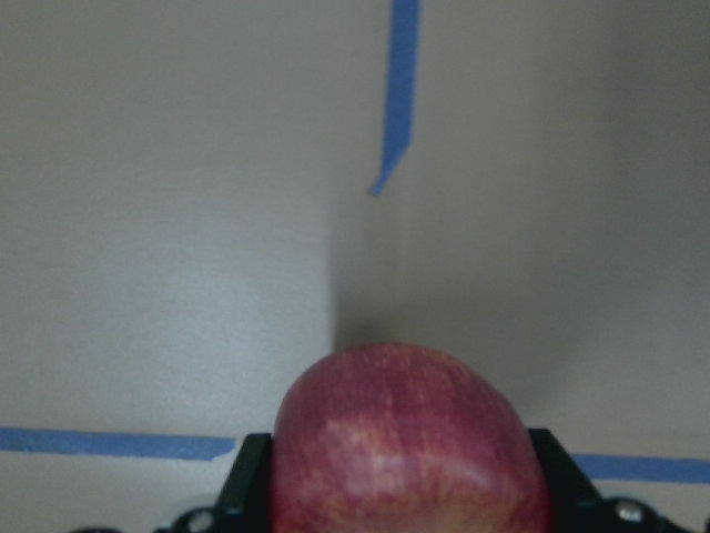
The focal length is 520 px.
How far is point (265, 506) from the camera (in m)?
0.135
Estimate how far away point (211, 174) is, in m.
0.186
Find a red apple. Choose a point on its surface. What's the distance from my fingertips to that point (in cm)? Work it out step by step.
Where the fingertips would meet: pixel (395, 452), depth ≈ 16.0 cm
Red apple: pixel (395, 441), depth ≈ 12.7 cm
Ahead = object depth - fingertip depth = 12.7 - 16.0 = -3.3 cm
Right of the fingertips ≈ -0.2 cm
Down from the fingertips ≈ -1.5 cm
Distance = √(ahead² + right² + down²) = √((-3.3)² + (-0.2)² + (-1.5)²) = 3.6 cm
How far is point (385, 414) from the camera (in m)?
0.132
